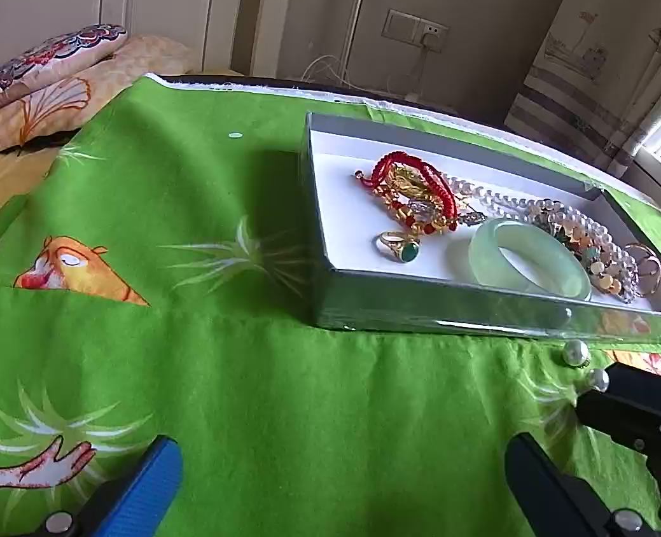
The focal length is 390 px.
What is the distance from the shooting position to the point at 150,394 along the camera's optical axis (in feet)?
0.40

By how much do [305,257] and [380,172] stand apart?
0.304 ft

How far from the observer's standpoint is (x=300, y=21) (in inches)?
35.54

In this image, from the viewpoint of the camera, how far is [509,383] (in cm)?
15.4

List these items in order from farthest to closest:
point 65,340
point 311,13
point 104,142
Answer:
point 311,13, point 104,142, point 65,340

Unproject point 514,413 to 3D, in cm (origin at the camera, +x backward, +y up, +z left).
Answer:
(-14.3, -5.8, -7.7)

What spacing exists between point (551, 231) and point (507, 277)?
0.293 ft

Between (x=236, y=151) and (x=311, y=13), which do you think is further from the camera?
(x=311, y=13)

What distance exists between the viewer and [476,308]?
6.17 inches

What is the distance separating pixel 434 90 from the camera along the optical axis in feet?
3.44

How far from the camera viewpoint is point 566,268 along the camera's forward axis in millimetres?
210

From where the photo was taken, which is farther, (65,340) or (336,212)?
(336,212)

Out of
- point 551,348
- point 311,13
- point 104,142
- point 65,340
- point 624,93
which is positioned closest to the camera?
point 65,340

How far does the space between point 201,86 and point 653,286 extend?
462 mm

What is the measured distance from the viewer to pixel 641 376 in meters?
0.14

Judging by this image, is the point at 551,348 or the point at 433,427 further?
the point at 551,348

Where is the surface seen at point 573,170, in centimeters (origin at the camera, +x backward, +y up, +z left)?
(-44.2, 14.4, -31.9)

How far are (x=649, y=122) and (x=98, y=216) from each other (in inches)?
32.26

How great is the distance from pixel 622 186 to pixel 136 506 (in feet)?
2.25

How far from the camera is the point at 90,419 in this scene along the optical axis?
0.11 meters

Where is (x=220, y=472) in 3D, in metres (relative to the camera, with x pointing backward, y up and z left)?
(-0.107, -0.062, 0.035)

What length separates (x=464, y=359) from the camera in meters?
0.16

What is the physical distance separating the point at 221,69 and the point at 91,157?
859 mm
